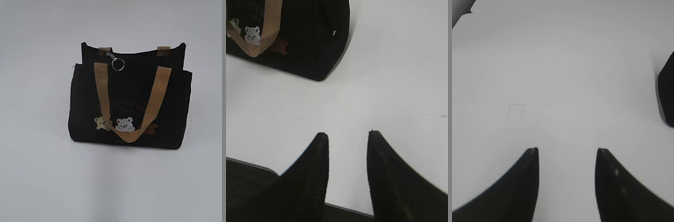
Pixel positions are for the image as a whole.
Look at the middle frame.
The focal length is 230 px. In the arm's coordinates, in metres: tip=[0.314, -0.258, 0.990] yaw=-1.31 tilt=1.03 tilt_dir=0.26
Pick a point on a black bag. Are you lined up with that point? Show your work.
Black bag: at (308, 37)
Going straight down, the gripper lands at: (344, 216)
Offset right in the picture ~ -0.058 m
Offset up in the picture ~ 0.238 m
Picture right, in the arm's axes = (cos(yaw), sin(yaw)) = (cos(-1.31), sin(-1.31)) = (0.258, -0.966)
Picture up, in the arm's axes = (-sin(yaw), cos(yaw)) = (0.966, 0.258)
Move = offset right * picture right + offset up * picture up = -0.058 * (0.258, -0.966) + 0.238 * (0.966, 0.258) = (0.215, 0.117) m
New position = tip + move = (0.314, -0.258) + (0.215, 0.117) = (0.529, -0.141) m
Distance to move = sqrt(0.215**2 + 0.117**2) = 0.245 m
Lined up (within 0.02 m)? 0.245 >= 0.02, so no
